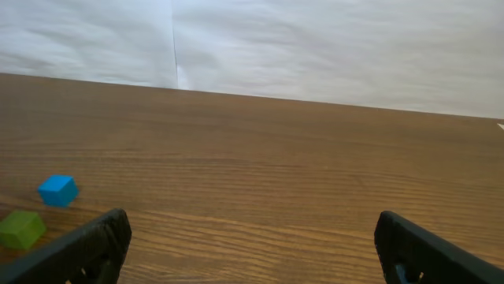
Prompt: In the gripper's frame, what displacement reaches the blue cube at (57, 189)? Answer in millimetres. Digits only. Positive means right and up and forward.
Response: (-229, -115, 162)

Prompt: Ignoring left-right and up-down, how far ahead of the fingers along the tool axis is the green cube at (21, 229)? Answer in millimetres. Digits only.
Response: 106

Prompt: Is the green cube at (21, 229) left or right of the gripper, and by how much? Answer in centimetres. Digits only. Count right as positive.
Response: -22.9

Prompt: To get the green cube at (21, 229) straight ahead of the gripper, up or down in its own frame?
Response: down

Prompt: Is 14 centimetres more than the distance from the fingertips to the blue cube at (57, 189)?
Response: No

